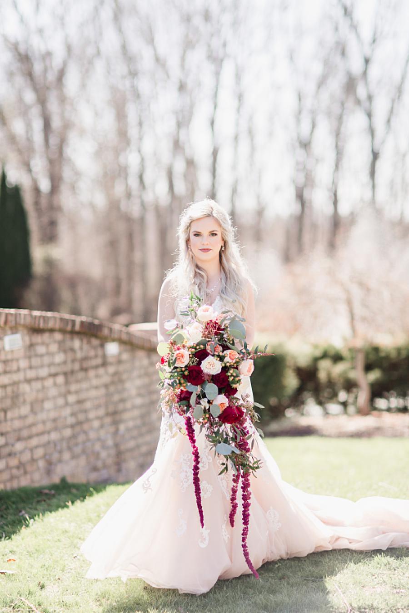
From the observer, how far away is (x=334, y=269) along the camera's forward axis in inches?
433

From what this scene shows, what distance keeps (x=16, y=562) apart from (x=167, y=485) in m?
1.24

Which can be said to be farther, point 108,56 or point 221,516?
point 108,56

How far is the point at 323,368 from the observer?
11.9 m

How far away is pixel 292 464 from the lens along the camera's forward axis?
668 centimetres

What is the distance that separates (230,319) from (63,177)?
20958 mm

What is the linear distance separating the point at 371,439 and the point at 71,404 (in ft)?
17.7

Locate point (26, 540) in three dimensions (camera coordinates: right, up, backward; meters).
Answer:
(-1.25, -1.64, -3.89)

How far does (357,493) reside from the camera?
4711 mm

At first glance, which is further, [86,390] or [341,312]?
[341,312]

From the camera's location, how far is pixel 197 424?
3.14 m

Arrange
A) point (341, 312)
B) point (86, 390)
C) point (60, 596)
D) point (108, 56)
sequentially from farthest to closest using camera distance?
point (108, 56) > point (341, 312) > point (86, 390) > point (60, 596)

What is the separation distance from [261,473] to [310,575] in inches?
23.5

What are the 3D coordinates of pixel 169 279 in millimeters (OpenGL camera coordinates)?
(-220, 168, -3516)

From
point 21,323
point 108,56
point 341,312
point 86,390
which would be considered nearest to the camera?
point 21,323

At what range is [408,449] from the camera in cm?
746

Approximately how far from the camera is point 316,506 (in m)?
3.67

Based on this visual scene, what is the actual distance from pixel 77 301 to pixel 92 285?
126 cm

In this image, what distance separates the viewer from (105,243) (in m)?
24.3

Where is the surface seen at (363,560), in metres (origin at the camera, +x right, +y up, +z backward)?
(0.92, -1.46, -3.19)

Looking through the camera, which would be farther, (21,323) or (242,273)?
(21,323)

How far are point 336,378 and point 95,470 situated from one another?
21.2 feet

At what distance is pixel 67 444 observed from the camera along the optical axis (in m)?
6.42
